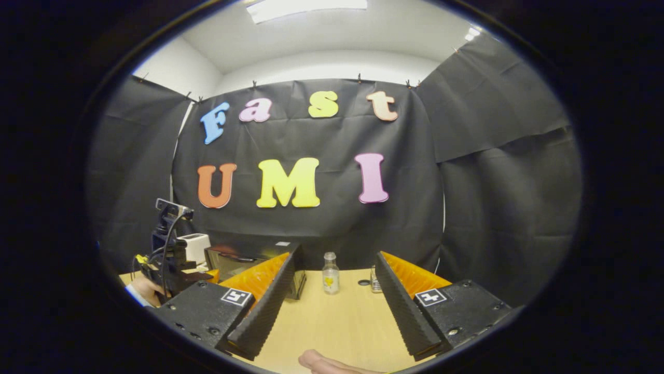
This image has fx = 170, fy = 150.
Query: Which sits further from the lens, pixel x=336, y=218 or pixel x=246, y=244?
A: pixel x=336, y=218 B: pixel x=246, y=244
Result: A
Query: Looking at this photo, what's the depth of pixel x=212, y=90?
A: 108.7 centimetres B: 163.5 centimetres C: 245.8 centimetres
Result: A
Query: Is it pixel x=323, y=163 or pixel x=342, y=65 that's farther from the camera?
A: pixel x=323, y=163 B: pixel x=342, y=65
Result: B
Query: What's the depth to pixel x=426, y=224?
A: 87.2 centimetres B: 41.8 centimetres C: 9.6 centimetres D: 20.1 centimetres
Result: A
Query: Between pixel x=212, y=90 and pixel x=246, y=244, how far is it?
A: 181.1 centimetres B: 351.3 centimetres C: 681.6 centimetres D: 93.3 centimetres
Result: A
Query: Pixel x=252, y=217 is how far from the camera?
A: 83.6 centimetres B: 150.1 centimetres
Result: A
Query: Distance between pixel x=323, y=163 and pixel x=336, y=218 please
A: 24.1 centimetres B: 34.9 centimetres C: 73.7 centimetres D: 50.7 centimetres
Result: B
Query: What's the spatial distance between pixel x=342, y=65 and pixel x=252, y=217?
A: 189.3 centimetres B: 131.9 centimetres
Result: A
